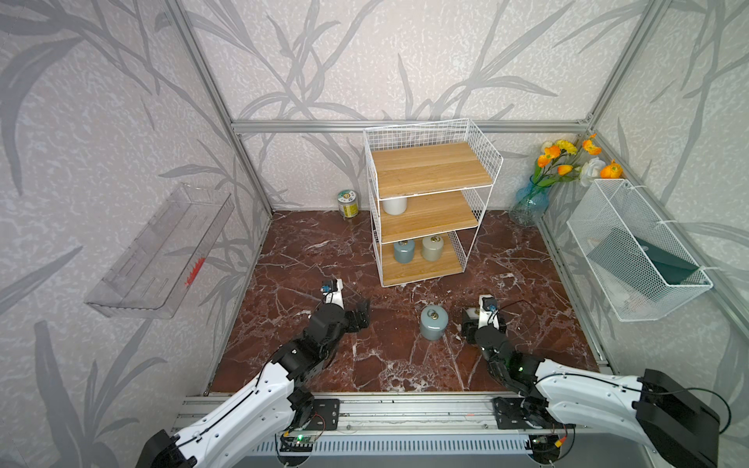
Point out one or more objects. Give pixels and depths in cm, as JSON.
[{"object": "blue glass vase", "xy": [529, 206], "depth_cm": 112.8}, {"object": "small blue-grey canister", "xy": [404, 249], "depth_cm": 99.9}, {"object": "orange yellow artificial flowers", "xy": [560, 160], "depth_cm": 105.1}]
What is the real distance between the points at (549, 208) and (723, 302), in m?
0.702
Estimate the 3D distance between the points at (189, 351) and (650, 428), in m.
1.026
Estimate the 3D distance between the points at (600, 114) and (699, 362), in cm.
72.5
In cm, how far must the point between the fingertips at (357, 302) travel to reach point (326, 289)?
14.9
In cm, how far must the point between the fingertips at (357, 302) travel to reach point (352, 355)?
16.9
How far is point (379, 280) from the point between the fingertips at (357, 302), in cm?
19.2
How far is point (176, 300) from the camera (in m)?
0.611
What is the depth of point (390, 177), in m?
0.736
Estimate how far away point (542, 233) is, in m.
1.183
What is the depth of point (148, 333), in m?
0.670
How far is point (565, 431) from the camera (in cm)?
72.0
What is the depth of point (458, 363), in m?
0.835
